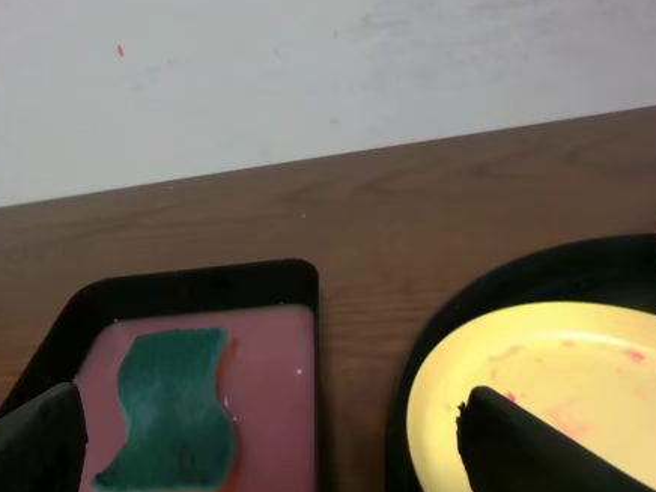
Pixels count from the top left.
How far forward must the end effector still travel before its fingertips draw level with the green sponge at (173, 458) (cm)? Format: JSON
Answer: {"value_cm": 10.1}
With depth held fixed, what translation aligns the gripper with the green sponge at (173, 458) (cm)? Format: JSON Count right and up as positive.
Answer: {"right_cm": -5.0, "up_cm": -13.6}
